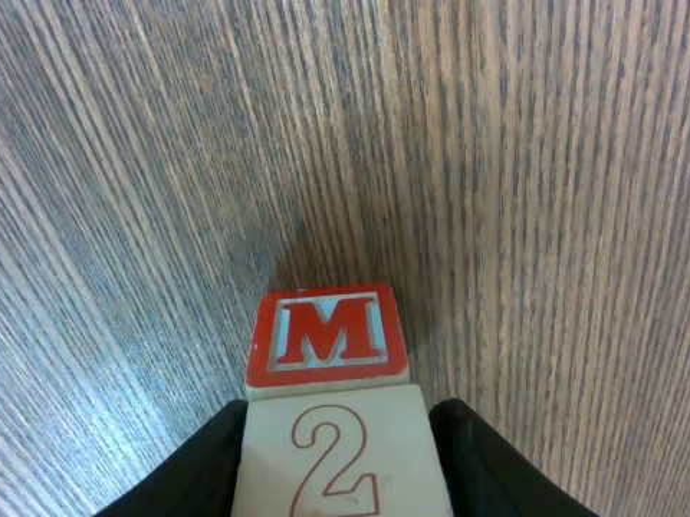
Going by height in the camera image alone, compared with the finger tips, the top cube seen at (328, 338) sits higher.
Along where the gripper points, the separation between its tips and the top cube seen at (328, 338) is 0.6 centimetres.
